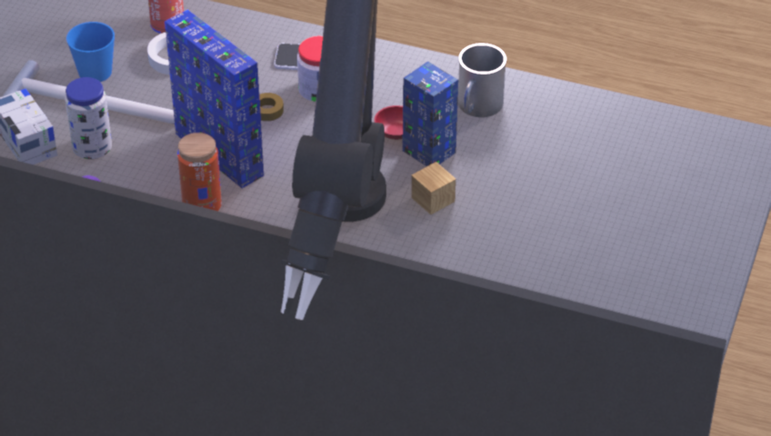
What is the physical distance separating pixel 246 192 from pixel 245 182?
1.8 centimetres

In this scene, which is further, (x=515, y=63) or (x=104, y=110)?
(x=515, y=63)

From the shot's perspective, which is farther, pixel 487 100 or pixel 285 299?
pixel 487 100

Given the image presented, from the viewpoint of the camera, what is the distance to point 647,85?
474.4 centimetres

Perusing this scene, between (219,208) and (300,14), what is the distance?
154.3cm

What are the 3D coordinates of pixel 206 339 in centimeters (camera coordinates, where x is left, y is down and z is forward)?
(31.3, 21.3, 346.6)

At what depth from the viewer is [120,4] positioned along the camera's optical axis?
390.6 centimetres

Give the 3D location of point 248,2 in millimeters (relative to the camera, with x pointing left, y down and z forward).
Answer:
(344, -543, 4975)

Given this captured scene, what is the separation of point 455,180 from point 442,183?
0.96 inches

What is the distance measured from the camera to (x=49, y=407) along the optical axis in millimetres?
3773

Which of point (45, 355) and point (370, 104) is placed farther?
point (45, 355)

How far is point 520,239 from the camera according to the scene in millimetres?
3437

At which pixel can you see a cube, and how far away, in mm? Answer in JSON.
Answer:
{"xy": [433, 188], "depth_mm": 3448}

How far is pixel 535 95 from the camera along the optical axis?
3.710 meters

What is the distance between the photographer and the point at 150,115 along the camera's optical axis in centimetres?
364.5

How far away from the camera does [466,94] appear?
11.787 feet

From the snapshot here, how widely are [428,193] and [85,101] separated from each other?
2.050 feet

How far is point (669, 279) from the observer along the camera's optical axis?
3.368 m
